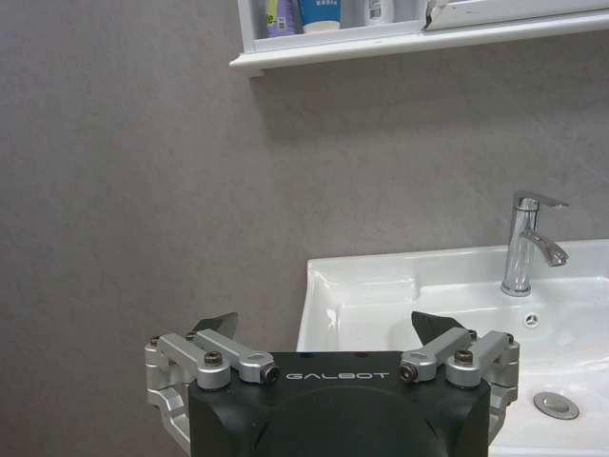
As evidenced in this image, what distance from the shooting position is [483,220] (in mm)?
744

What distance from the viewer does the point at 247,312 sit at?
33.38 inches

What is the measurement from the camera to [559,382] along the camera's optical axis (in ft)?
2.081

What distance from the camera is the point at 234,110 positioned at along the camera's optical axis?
716 millimetres

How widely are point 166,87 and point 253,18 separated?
0.756 feet

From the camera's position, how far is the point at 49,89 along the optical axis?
73.1cm

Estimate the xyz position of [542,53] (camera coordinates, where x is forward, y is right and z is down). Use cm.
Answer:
(64.8, 41.3, -31.4)

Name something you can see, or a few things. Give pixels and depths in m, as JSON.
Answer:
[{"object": "tap", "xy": [523, 253], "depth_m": 0.673}]

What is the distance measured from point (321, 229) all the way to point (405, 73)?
334 millimetres

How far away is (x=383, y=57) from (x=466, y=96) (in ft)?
0.552

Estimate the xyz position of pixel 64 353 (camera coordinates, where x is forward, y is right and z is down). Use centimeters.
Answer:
(92.1, -60.0, 29.8)

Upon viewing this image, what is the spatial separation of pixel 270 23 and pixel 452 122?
1.200ft

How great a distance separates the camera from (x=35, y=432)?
3.317ft

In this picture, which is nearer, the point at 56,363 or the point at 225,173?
the point at 225,173

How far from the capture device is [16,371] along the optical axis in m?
0.950

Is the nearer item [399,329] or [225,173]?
[399,329]

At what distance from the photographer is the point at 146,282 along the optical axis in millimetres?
844

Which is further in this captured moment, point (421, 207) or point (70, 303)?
point (70, 303)
